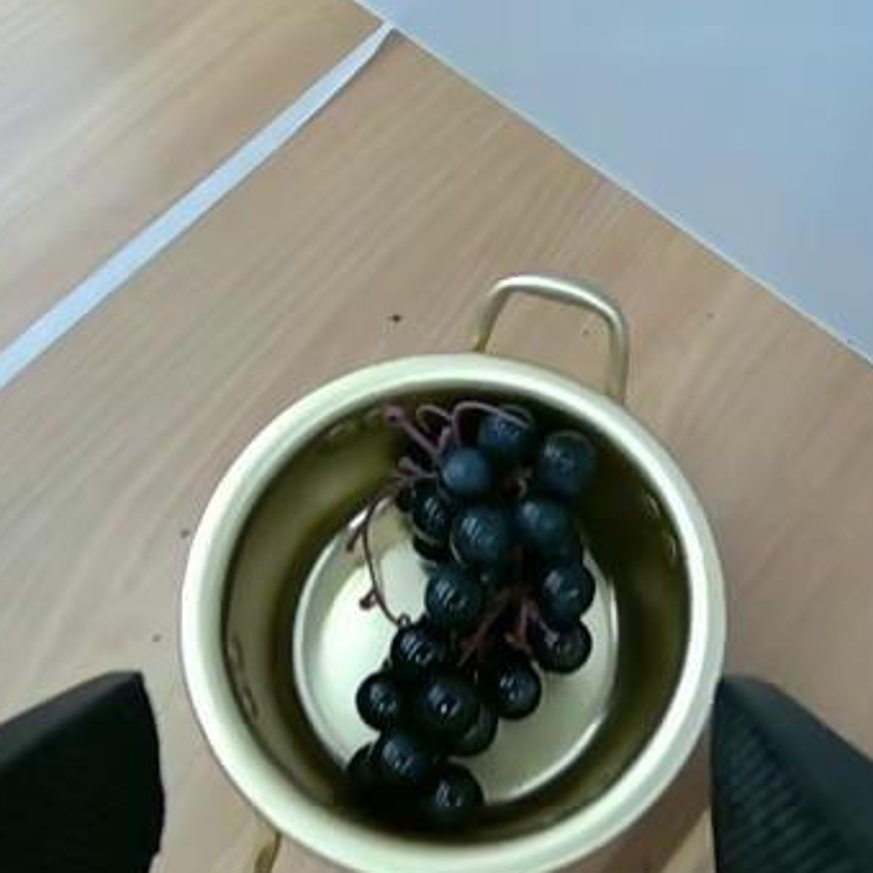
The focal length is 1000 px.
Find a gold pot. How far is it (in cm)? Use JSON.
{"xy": [278, 640], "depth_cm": 35.0}
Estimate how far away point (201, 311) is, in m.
0.42
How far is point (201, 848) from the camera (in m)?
0.34
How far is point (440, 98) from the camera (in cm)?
46.6
